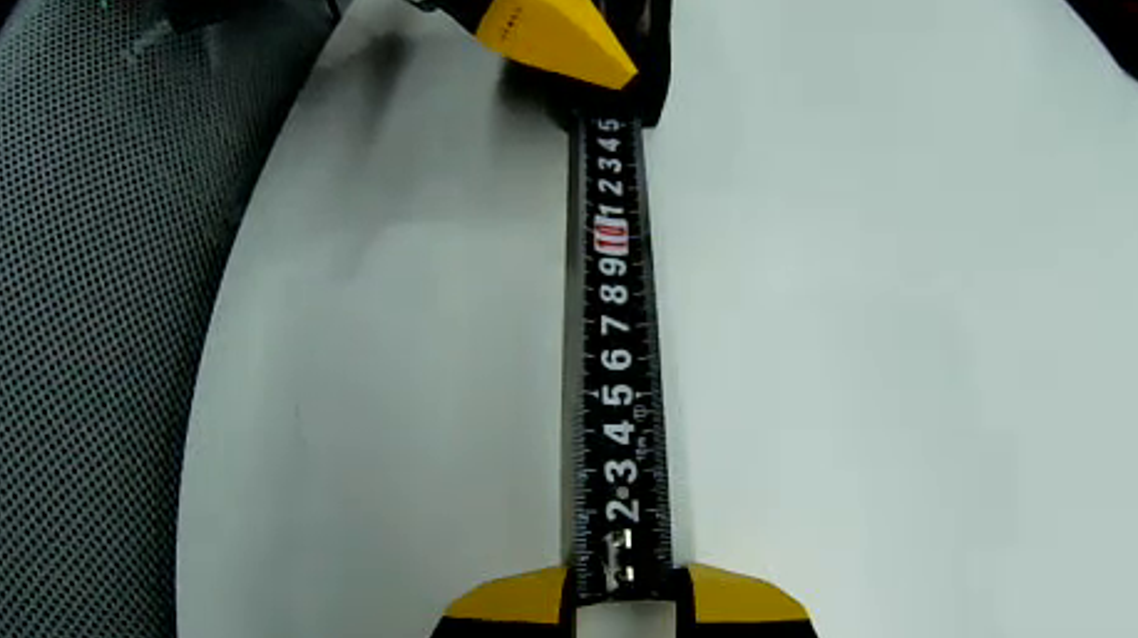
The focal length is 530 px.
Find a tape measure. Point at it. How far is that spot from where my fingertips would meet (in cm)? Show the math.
Where the fingertips would meet: at (639, 544), depth ≈ 12.5 cm
Tape measure: at (612, 351), depth ≈ 12.7 cm
Forward = object depth - fingertip depth = 12.7 - 12.5 = 0.2 cm
Right of the fingertips ≈ -0.7 cm
Down from the fingertips ≈ -5.0 cm
Total distance = sqrt(forward^2 + right^2 + down^2) = sqrt(0.2^2 + (-0.7)^2 + (-5.0)^2) = 5.1 cm
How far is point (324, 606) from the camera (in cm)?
12.0
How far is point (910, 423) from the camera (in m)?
0.14
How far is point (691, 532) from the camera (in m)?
0.13
